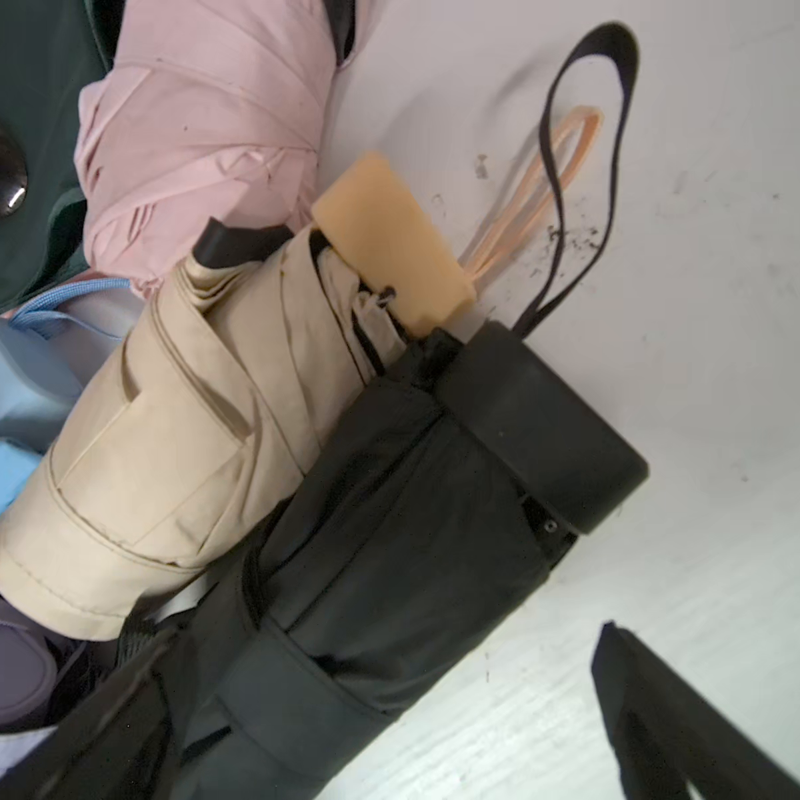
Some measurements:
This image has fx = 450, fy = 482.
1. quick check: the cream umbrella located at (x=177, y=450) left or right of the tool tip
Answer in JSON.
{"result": "left"}
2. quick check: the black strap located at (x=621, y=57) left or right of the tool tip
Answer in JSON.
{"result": "right"}
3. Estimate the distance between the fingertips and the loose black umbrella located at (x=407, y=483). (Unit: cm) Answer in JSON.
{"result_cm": 3}
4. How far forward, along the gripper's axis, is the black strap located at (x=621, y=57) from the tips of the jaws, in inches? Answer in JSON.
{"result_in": 4}
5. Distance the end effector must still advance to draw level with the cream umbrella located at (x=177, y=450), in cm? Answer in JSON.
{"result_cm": 4}
